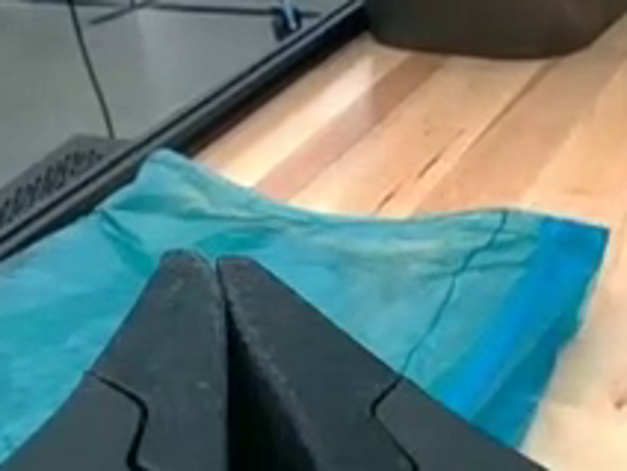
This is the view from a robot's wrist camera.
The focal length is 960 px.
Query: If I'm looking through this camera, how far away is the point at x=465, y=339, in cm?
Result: 33.0 cm.
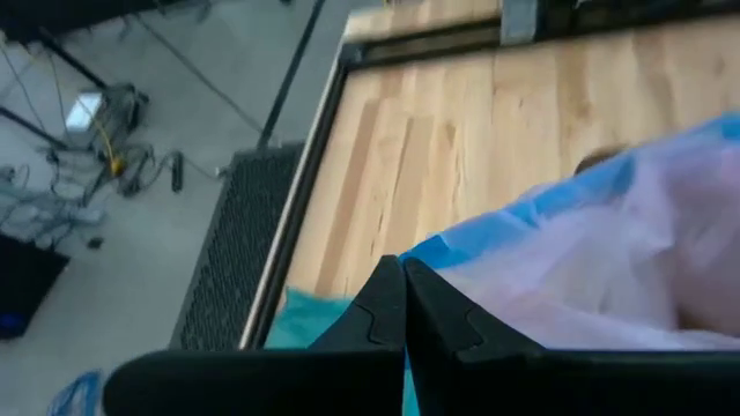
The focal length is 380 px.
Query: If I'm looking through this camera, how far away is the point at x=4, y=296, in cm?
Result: 183.5 cm.
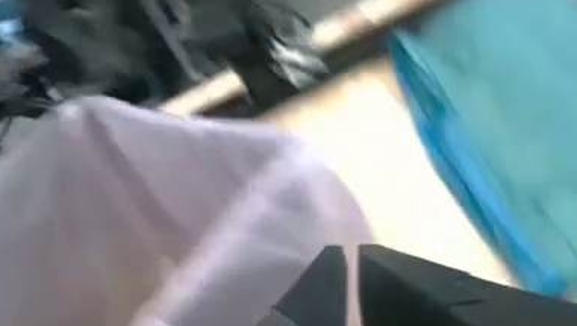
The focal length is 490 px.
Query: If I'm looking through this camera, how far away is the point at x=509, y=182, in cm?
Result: 36.8 cm.
